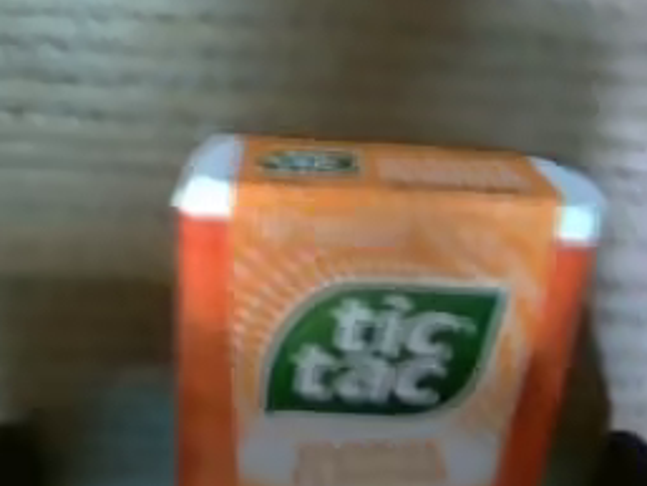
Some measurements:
1. Report the point-to-point distance between the point at (303, 467) and the point at (514, 396). In centimetres, please.
2.2 cm
2. depth of the point at (514, 396)
[A] 8.1 cm
[B] 4.5 cm
[C] 1.3 cm
[D] 2.5 cm
A
3. Tell me how far into the scene the point at (104, 336) sits, measured from the camera.
[A] 5.7 cm
[B] 14.8 cm
[C] 9.2 cm
[D] 23.7 cm
C
